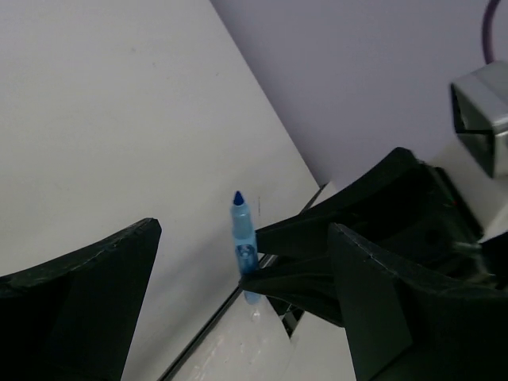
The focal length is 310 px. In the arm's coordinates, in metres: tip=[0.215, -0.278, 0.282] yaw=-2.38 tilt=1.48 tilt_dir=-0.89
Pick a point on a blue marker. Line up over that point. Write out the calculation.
Blue marker: at (244, 233)
Spot straight below the gripper: (64, 309)
Offset right in the picture ≈ 0.022 m
Offset up in the picture ≈ 0.011 m
Picture right, in the arm's axes = (cos(yaw), sin(yaw)) = (cos(-2.38), sin(-2.38)) = (-0.724, -0.690)
Picture up, in the arm's axes = (-sin(yaw), cos(yaw)) = (0.690, -0.724)
Move = offset right · picture right + offset up · picture up = 0.022 · (-0.724, -0.690) + 0.011 · (0.690, -0.724) = (-0.008, -0.023) m
Target = tip + move = (0.215, -0.278) + (-0.008, -0.023) = (0.207, -0.301) m
Distance to move = √((-0.008)² + (-0.023)²) = 0.024 m
Lined up before the move (within 0.02 m)? 0.024 ≥ 0.02, so no
